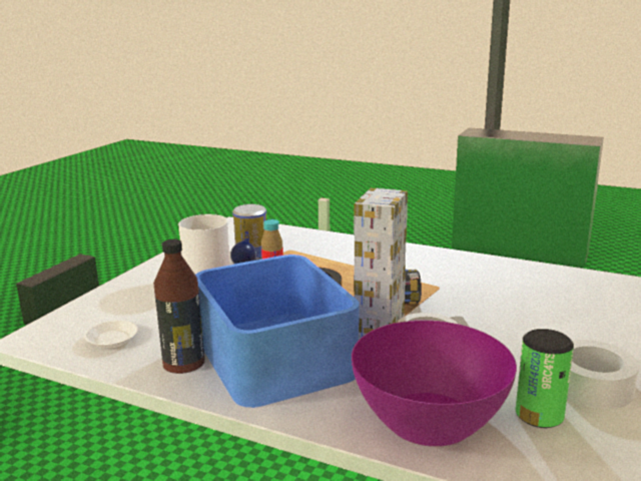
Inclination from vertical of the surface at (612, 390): 0 degrees
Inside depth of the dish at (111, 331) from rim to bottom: 13 millimeters
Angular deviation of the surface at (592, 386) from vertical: 0 degrees
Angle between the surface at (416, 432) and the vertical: 31 degrees
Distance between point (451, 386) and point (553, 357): 173 millimeters
